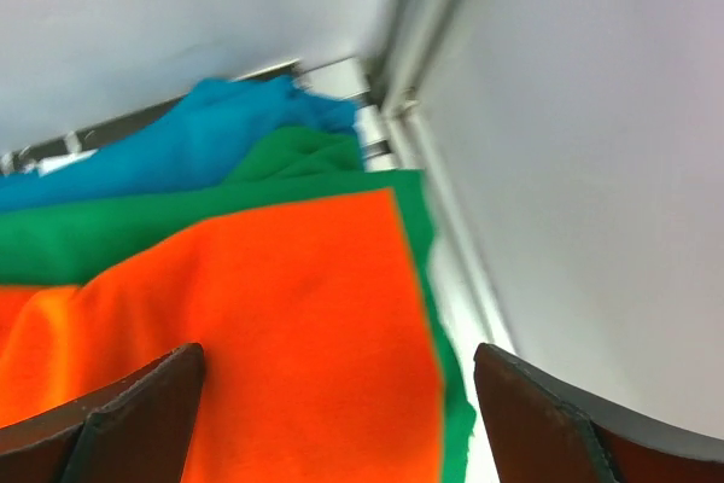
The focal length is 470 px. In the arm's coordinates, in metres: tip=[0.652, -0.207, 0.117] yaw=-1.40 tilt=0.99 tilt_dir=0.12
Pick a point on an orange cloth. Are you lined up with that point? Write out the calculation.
Orange cloth: pixel (311, 476)
Where the gripper would land if lowered vertically: (335, 356)
Offset right in the image ≈ -0.008 m
Offset up in the image ≈ -0.037 m
Image right, in the arm's axes = (cos(yaw), sin(yaw)) = (cos(-1.40), sin(-1.40)) = (0.170, -0.985)
Image up, in the arm's axes = (-sin(yaw), cos(yaw)) = (0.985, 0.170)
Move = offset right × image right + offset up × image up = -0.008 × (0.170, -0.985) + (-0.037) × (0.985, 0.170) = (-0.038, 0.002) m
Target = tip + move = (0.652, -0.207) + (-0.038, 0.002) = (0.614, -0.205) m
Length of the move = √((-0.038)² + 0.002²) = 0.038 m
Lined up (within 0.02 m)? 0.038 ≥ 0.02, so no
